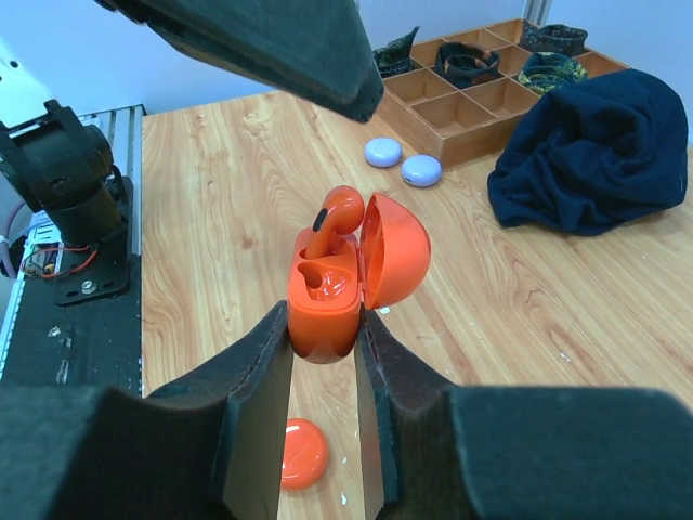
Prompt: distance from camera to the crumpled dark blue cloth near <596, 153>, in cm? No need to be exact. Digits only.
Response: 43

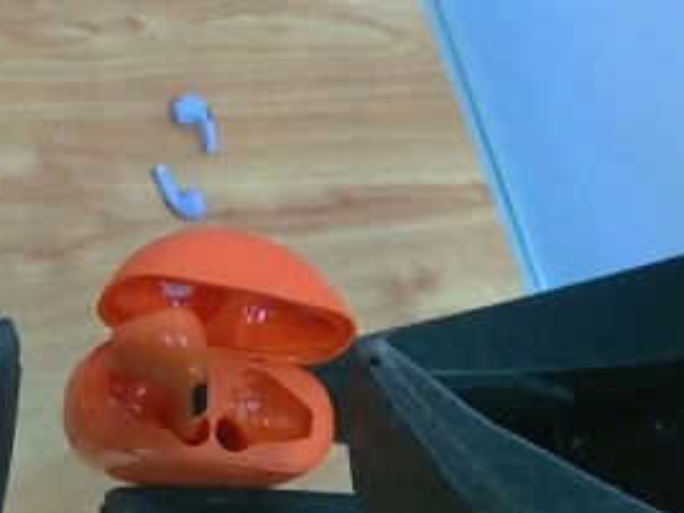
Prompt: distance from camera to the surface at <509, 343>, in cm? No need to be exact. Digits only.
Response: 20

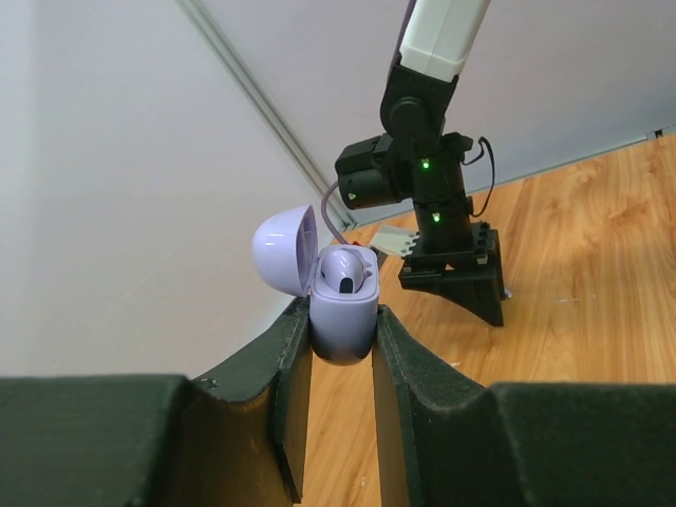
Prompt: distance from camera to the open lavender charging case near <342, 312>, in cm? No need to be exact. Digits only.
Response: 11

